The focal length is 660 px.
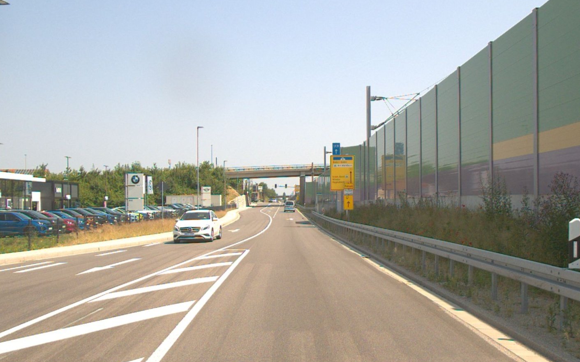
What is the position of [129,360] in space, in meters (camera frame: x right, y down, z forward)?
(-1.55, 1.66, 6.39)

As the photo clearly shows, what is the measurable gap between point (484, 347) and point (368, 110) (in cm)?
4510

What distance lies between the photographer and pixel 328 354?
22.1 ft

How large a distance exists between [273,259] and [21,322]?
1095 cm

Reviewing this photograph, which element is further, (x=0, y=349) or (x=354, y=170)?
(x=354, y=170)

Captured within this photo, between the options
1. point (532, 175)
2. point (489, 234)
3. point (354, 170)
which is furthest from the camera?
point (354, 170)

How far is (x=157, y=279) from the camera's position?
14.0m

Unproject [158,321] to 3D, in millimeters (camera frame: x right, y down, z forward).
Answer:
(-1685, 1714, 8477)

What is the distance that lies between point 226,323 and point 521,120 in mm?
12603

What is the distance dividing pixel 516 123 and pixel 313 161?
32868mm

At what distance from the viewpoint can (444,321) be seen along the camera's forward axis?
860 centimetres

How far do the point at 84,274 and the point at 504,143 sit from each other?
12290 millimetres

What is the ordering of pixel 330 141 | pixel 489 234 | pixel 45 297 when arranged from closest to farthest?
1. pixel 45 297
2. pixel 489 234
3. pixel 330 141

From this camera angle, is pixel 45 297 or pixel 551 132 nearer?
pixel 45 297

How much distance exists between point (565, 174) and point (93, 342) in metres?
11.9

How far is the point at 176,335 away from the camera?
303 inches

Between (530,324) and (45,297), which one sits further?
(45,297)

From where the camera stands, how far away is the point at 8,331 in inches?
320

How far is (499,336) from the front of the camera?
7763mm

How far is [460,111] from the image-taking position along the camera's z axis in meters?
24.4

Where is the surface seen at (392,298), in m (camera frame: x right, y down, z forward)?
(1.69, 1.84, 10.84)

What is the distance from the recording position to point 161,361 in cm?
635

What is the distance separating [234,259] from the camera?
19356mm
